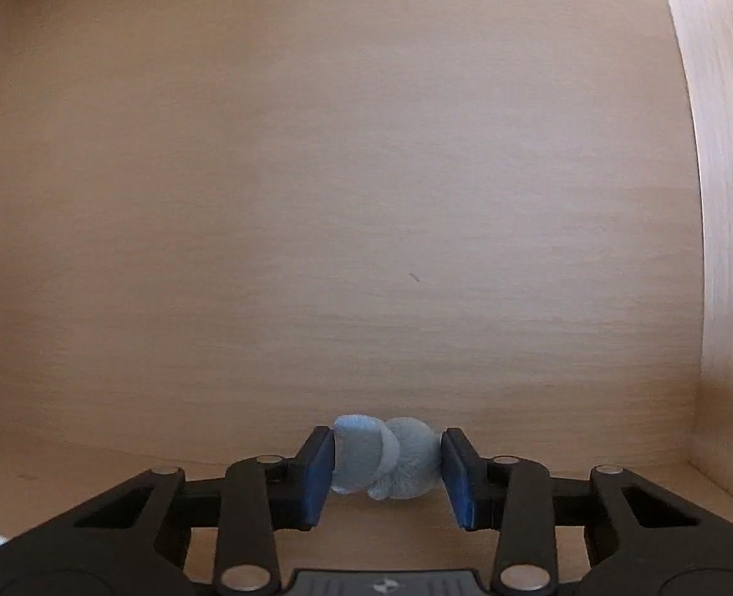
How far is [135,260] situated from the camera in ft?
0.646

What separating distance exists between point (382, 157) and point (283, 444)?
0.125 metres

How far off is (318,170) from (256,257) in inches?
1.72

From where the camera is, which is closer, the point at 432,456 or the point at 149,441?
the point at 432,456

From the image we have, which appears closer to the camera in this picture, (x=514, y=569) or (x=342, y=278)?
(x=514, y=569)

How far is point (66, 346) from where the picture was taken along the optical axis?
20.2 centimetres

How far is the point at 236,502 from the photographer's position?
0.074 m

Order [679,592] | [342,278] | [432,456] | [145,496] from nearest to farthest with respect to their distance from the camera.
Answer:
1. [679,592]
2. [145,496]
3. [432,456]
4. [342,278]

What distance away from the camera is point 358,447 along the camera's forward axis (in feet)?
0.408

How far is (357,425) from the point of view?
0.414 feet

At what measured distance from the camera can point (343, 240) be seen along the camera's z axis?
0.187m

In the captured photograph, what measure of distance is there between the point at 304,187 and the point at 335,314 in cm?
5.3

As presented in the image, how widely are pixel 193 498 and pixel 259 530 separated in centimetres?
2.1

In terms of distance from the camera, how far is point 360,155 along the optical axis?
185 mm

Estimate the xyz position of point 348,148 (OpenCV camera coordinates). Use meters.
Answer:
(-0.008, -0.061, 0.186)

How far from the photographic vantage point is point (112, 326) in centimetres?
19.9

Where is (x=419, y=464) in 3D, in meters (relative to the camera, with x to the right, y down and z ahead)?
(0.015, 0.047, 0.129)

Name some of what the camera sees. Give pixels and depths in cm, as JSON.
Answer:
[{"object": "blue-grey fuzzy toy", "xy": [379, 460], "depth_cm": 12.4}]
